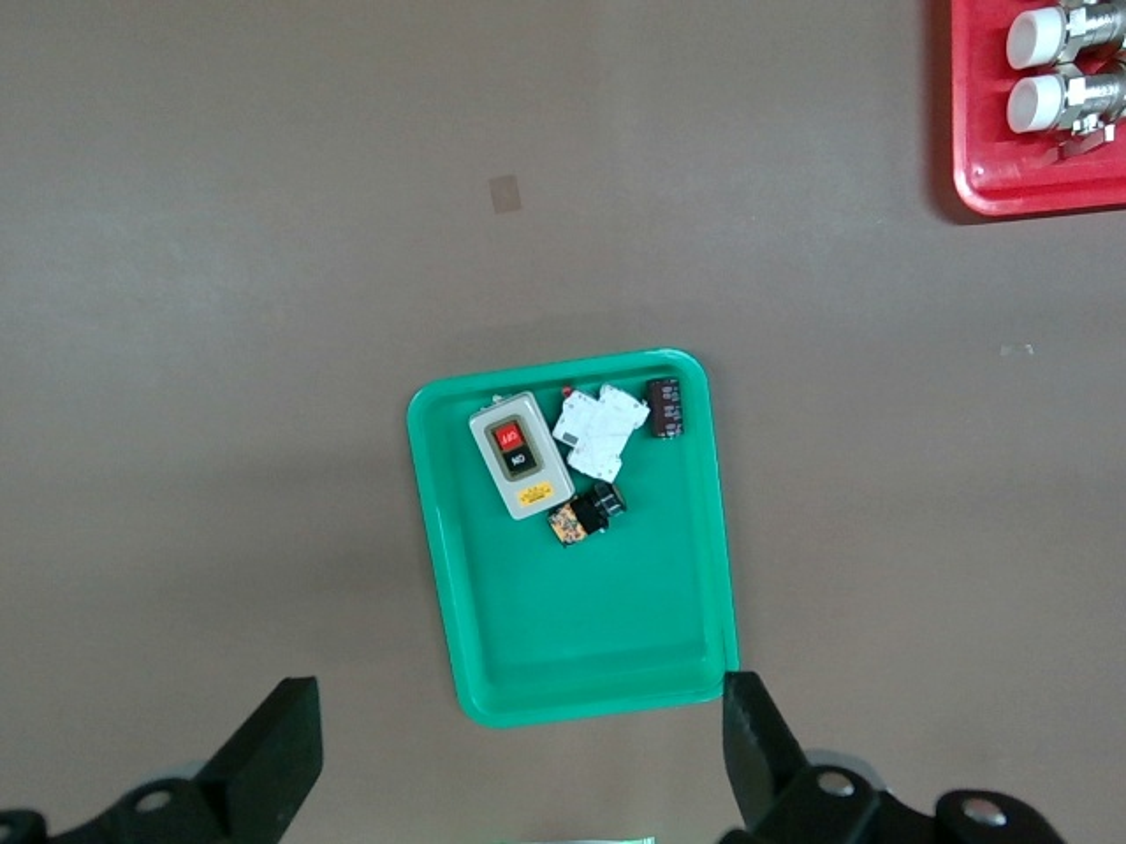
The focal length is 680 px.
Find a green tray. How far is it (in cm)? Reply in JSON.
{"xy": [616, 623], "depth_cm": 65.0}
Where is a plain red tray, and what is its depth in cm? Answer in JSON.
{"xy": [1007, 176], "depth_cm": 58.6}
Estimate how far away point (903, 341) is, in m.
0.609
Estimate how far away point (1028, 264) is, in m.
0.597
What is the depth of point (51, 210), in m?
0.592
